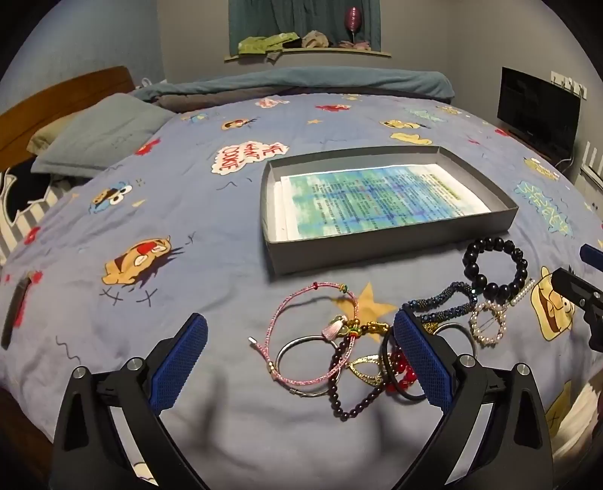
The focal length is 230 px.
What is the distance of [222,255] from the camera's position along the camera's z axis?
22.4 centimetres

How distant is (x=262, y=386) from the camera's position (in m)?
0.14

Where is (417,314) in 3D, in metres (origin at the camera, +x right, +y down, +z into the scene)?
(0.094, 0.053, 0.166)

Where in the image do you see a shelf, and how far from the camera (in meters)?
[326, 49], 1.608 meters

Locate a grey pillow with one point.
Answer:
(101, 132)

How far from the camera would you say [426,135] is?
0.47 metres

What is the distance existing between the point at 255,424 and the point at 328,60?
2.52 metres

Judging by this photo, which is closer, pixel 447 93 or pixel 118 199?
pixel 118 199

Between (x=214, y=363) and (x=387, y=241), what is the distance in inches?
6.69

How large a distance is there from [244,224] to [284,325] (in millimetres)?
137

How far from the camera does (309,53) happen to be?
163.0 centimetres

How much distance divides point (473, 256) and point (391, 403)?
0.508 ft

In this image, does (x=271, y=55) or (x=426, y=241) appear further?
(x=271, y=55)

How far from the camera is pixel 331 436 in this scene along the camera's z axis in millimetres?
116

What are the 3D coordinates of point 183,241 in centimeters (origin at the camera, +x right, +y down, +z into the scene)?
(-14.5, -0.9, 25.9)

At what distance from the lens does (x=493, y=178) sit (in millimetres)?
309

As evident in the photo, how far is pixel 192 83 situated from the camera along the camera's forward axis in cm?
93.2

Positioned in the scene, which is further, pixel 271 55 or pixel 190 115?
pixel 271 55

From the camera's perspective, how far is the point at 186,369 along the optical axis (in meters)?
0.08
